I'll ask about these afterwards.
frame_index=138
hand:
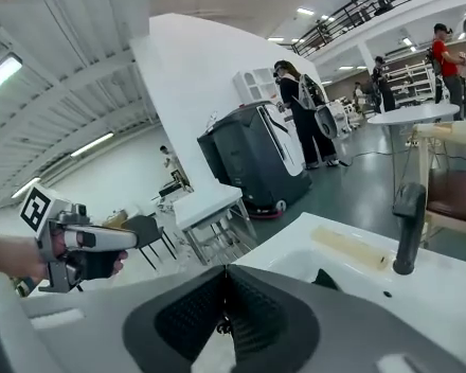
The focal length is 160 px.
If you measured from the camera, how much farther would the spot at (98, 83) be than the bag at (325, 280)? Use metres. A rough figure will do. ~1.4 m.
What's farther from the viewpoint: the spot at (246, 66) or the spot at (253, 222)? The spot at (246, 66).
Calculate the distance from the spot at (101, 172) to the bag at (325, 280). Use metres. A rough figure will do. ~5.4 m.
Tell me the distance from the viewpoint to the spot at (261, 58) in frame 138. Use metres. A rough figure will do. ~2.7 m.
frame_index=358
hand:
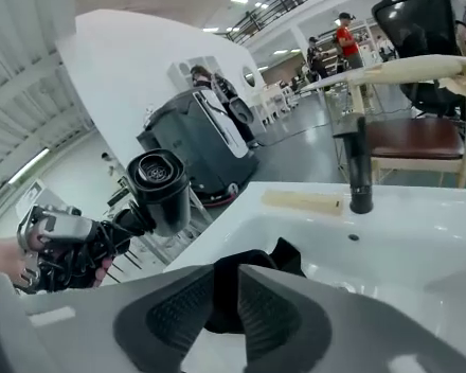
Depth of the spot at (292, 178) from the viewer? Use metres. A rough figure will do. ~1.4 m.
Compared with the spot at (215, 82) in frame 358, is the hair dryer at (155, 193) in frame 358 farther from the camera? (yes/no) No.
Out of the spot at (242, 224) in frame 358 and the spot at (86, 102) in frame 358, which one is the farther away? The spot at (86, 102) in frame 358.
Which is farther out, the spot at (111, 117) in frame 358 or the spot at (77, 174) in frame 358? The spot at (77, 174) in frame 358.
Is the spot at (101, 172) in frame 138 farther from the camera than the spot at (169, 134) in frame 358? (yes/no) Yes.
